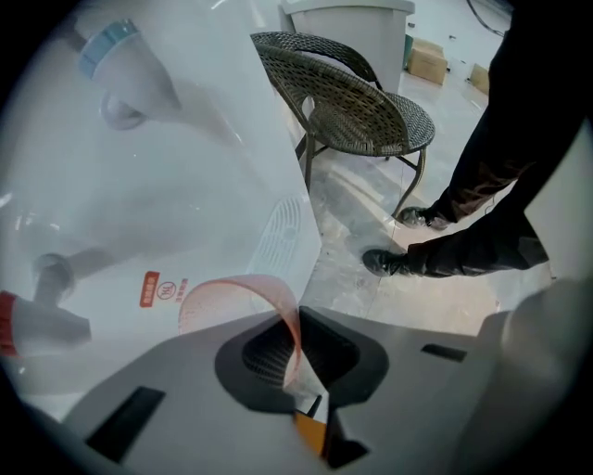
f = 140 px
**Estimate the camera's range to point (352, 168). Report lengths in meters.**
Point (352, 168) sits about 0.727 meters away.

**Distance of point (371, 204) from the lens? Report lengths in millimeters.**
The depth is 650 millimeters.

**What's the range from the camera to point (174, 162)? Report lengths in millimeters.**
The camera is 76 millimeters from point (174, 162).

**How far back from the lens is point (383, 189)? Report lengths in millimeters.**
It's roughly 655 millimeters from the lens.

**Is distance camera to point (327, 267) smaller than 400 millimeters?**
No.

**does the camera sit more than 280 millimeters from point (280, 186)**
No.

